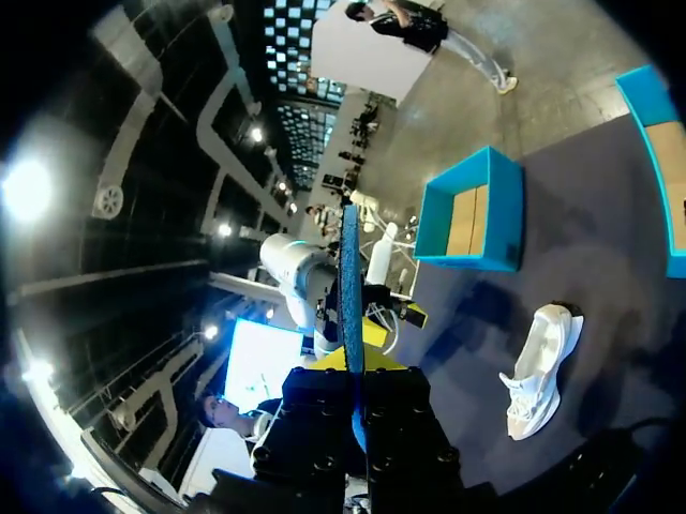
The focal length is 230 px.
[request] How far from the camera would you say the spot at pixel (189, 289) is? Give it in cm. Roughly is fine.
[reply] 494 centimeters
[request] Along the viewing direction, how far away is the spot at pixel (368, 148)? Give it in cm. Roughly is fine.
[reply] 706 centimeters
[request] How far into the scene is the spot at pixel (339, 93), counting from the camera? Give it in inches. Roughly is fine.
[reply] 215 inches
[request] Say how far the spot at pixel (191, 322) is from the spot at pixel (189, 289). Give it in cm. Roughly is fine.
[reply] 105 centimeters
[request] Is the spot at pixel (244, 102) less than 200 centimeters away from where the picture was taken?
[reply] No
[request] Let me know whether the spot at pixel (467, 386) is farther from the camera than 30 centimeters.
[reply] Yes
